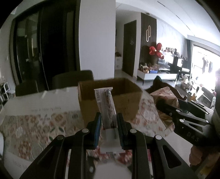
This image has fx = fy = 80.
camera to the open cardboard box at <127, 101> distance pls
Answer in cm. The open cardboard box at <127, 101> sits about 29.3 cm away.
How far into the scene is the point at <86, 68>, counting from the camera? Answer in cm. The point at <86, 68> sits about 133.2 cm away.
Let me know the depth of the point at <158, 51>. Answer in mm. I'd estimate 2099 mm.
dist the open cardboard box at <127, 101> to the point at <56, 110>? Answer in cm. Best guess: 38.2 cm.
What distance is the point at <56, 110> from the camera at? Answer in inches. About 16.0 in.
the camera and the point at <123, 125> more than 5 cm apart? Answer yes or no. Yes
